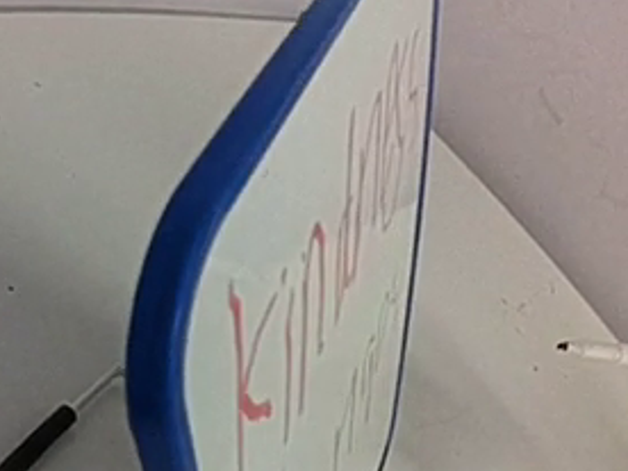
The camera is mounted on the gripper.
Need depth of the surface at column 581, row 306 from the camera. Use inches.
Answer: about 30.9 in
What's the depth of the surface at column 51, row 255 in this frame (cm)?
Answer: about 42.6 cm
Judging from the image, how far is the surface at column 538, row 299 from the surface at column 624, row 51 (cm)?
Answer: about 28.6 cm
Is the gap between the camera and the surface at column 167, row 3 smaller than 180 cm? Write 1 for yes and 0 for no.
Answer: 1
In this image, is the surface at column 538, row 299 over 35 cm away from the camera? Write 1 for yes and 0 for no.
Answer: 1
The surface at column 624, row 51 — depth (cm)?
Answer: about 77.5 cm
